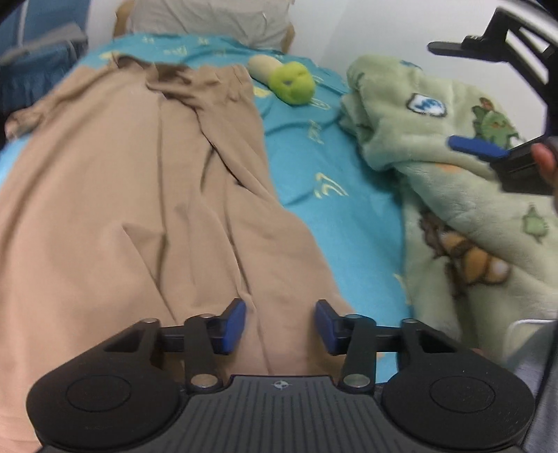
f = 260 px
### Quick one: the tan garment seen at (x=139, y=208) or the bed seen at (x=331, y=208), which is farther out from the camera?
the bed

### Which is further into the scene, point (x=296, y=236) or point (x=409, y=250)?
point (x=409, y=250)

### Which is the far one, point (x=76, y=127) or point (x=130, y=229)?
point (x=76, y=127)

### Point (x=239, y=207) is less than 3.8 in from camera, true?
no

